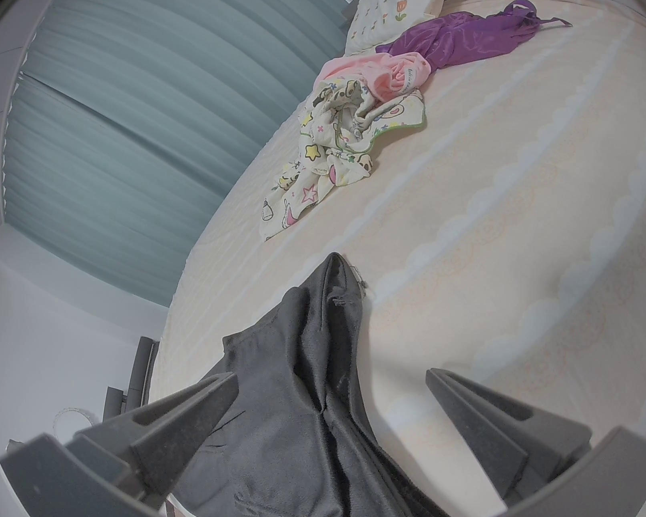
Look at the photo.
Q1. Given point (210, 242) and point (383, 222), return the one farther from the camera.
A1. Point (210, 242)

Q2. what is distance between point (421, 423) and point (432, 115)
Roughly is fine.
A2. Around 281 millimetres

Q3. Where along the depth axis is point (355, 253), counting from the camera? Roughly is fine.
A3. Around 182 millimetres

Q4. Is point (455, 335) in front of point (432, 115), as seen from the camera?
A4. Yes

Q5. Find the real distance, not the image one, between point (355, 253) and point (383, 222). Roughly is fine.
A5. Around 37 millimetres

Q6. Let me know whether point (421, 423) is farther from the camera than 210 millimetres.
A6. No

